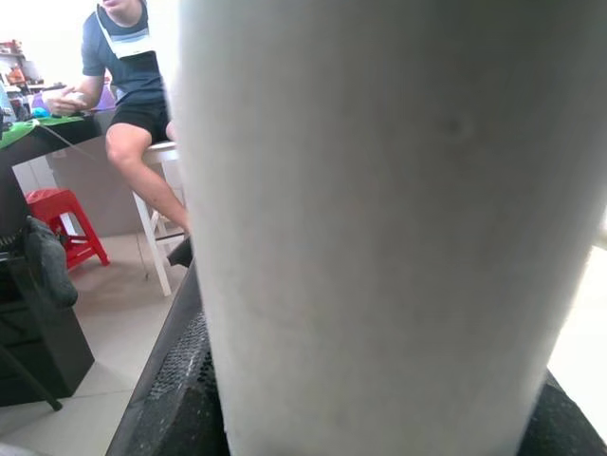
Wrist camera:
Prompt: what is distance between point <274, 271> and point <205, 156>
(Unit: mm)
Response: 18 mm.

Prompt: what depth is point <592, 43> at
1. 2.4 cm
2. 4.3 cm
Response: 2

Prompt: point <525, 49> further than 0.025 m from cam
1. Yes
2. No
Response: 1

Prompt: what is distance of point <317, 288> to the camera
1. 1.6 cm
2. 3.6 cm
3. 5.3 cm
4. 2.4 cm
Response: 3

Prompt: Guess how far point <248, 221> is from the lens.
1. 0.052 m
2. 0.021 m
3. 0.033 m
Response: 1

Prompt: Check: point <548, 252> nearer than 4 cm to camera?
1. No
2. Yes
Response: 1

